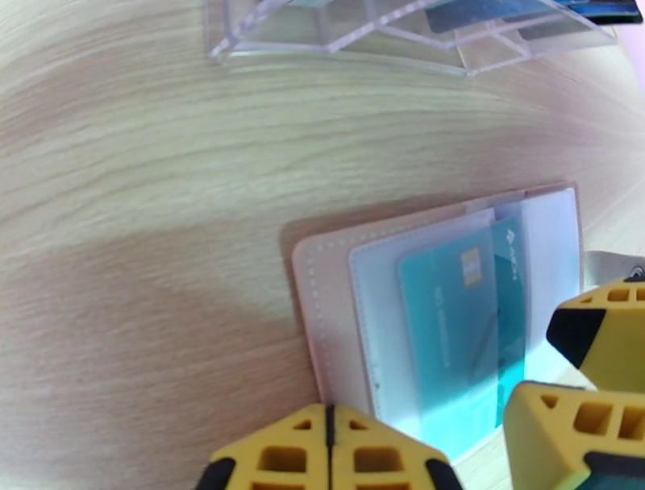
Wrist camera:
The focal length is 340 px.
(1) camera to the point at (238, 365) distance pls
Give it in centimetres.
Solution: Roughly 8.3 centimetres
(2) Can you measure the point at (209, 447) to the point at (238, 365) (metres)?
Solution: Roughly 0.028 metres
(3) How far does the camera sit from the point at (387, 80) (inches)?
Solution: Roughly 3.7 inches
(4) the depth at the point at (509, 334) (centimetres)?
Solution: Roughly 11.4 centimetres
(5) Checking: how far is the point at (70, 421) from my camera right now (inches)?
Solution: Roughly 2.5 inches
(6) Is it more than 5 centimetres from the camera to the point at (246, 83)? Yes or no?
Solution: Yes
